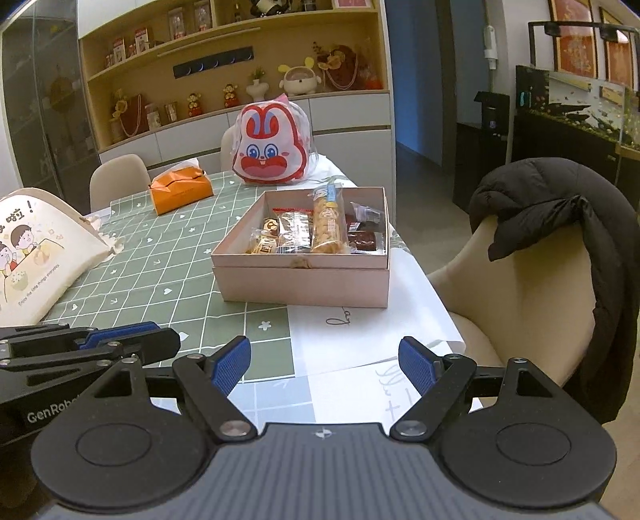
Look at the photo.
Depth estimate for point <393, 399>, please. approx. 9.2 inches
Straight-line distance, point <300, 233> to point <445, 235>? approx. 71.0 inches
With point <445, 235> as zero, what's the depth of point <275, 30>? approx. -24.9 inches
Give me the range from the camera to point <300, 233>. approx. 14.1 inches
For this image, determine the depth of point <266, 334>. approx. 12.2 inches
